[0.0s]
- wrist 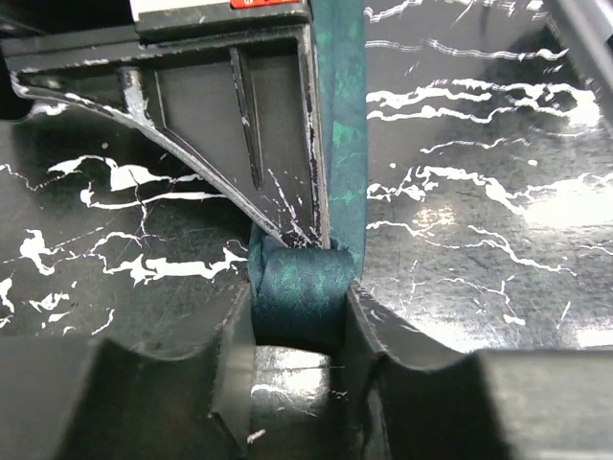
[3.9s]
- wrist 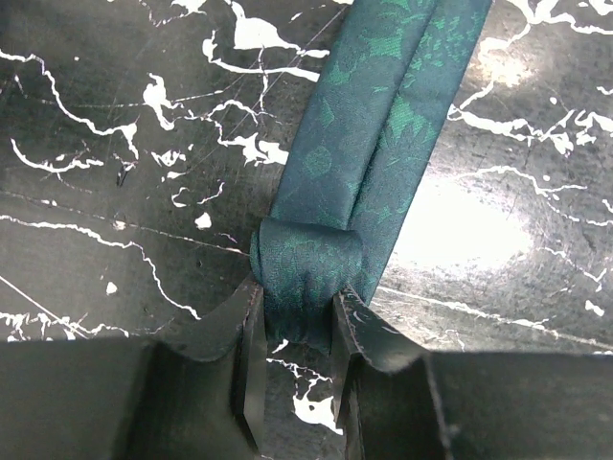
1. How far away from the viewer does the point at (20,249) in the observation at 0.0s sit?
154 mm
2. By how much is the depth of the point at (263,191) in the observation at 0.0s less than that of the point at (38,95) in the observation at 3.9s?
23 mm
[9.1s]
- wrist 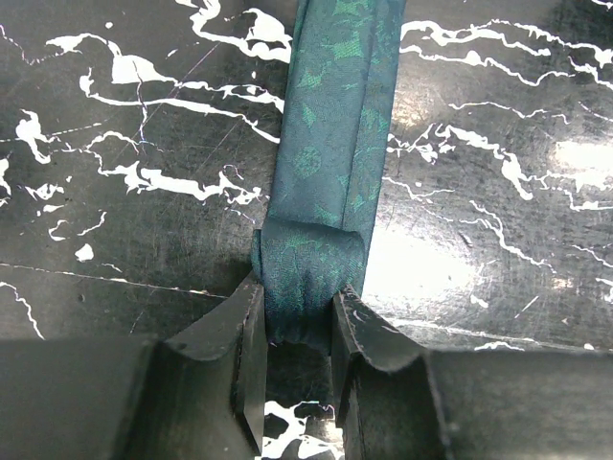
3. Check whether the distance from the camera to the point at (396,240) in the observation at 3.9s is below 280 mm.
yes
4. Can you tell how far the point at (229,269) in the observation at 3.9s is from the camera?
156 mm
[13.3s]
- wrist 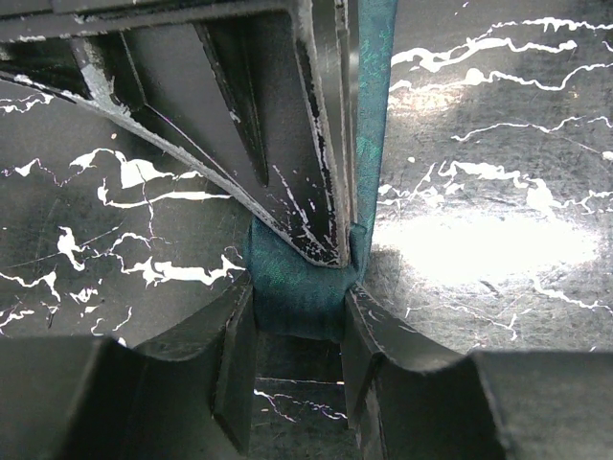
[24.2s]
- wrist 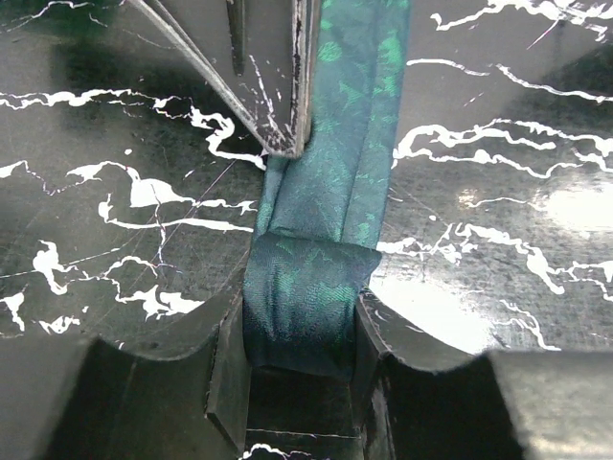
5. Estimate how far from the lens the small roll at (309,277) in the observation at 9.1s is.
118 mm
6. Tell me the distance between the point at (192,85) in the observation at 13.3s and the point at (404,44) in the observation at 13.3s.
109 mm
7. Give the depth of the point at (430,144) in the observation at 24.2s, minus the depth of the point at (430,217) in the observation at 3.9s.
28 mm
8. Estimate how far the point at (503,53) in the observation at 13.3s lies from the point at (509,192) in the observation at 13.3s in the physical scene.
59 mm
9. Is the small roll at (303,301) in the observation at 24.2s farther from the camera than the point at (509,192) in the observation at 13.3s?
no
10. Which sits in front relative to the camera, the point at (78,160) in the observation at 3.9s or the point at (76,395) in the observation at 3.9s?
the point at (76,395) in the observation at 3.9s
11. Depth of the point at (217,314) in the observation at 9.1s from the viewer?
95 mm
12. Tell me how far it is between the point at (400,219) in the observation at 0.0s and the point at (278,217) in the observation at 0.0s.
64 mm
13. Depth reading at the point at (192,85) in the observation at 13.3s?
91 mm
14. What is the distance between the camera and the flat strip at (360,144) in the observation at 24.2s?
154 mm
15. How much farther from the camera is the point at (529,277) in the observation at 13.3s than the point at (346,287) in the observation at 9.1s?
23 mm
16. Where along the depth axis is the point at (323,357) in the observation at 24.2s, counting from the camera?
112 mm
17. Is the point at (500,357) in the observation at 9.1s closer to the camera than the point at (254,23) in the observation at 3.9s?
yes
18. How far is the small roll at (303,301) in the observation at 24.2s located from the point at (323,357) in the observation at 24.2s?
19 mm
